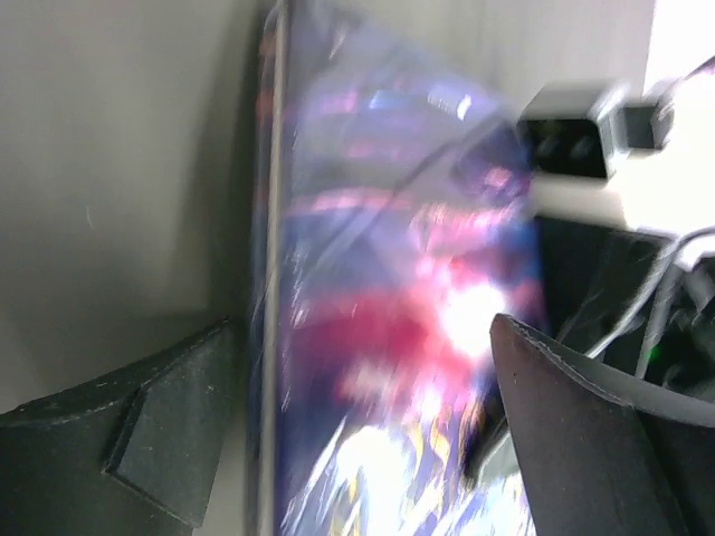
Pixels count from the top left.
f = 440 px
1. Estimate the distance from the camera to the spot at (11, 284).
4.1 inches
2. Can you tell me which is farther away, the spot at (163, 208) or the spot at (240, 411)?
the spot at (240, 411)
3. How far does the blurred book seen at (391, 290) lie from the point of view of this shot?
5.7 inches
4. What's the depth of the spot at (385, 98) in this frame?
6.0 inches
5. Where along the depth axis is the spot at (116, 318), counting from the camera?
4.9 inches
